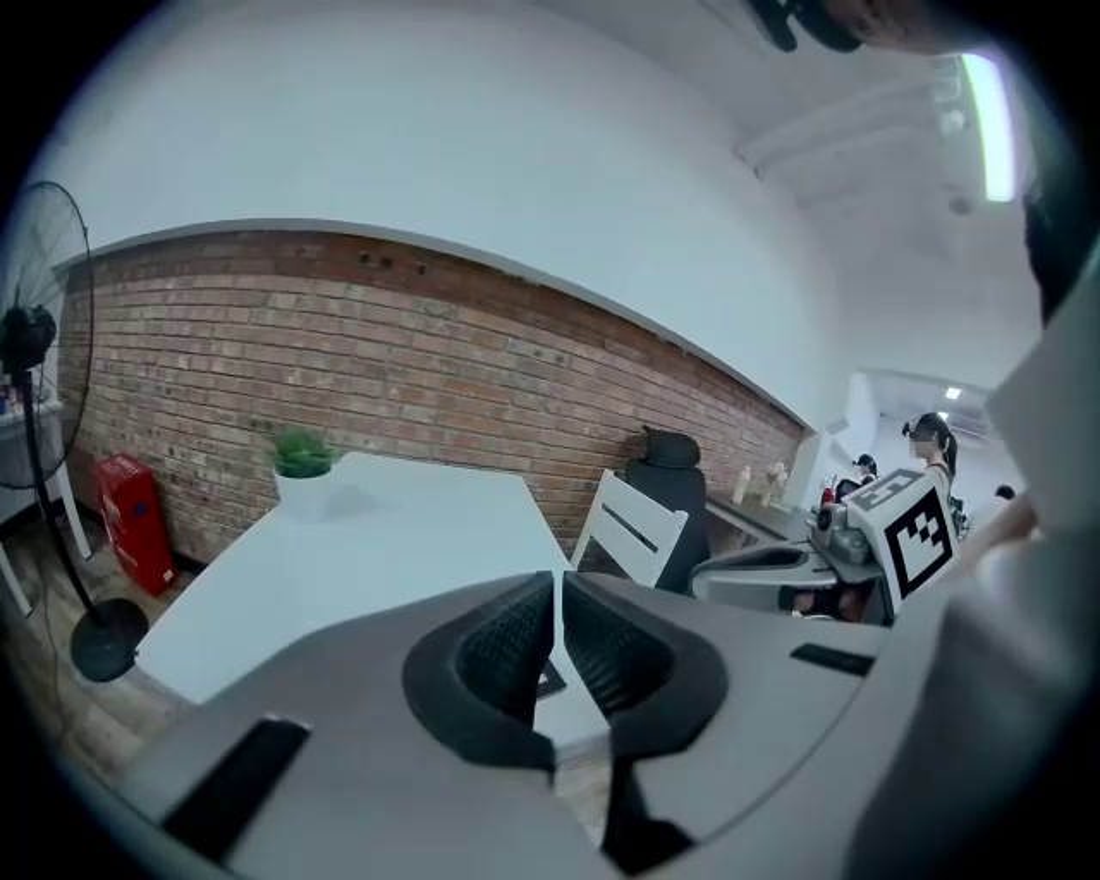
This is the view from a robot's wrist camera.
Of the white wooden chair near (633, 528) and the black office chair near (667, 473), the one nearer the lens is the white wooden chair.
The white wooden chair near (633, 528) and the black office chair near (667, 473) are 35 centimeters apart.
